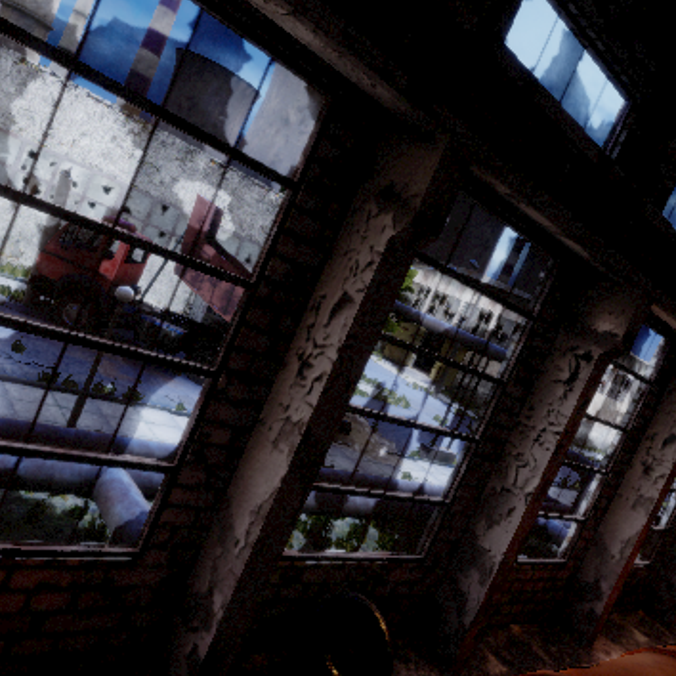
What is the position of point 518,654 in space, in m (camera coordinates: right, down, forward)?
(3.30, 5.74, 10.59)

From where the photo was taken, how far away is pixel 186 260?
19.0 ft

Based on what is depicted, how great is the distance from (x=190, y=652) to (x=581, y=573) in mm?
9036

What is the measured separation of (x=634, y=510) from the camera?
11.8m

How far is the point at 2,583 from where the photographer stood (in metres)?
5.83

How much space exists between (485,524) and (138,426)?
937 centimetres

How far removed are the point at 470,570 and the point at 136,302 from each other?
1657 cm

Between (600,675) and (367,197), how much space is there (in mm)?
5660

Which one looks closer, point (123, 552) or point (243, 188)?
point (123, 552)

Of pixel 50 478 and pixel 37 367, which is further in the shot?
pixel 37 367

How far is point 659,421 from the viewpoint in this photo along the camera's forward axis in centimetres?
1194

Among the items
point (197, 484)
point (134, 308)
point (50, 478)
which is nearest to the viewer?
point (197, 484)

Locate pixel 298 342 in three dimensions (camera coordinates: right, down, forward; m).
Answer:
(-0.38, 0.06, 6.57)

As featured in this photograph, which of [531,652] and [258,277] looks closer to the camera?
[258,277]

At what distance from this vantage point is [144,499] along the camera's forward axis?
9087 millimetres

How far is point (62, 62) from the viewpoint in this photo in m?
4.85

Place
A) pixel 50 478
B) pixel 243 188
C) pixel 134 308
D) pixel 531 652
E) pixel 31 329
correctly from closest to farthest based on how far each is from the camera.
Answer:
pixel 31 329 < pixel 50 478 < pixel 531 652 < pixel 134 308 < pixel 243 188

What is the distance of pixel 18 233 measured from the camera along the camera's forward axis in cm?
2677

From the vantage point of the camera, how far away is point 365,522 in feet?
49.4

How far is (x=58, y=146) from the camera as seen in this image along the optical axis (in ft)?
87.0

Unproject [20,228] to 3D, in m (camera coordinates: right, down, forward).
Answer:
(-12.70, -4.41, 26.73)

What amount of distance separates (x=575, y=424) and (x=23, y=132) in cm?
2484

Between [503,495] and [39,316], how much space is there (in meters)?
18.0
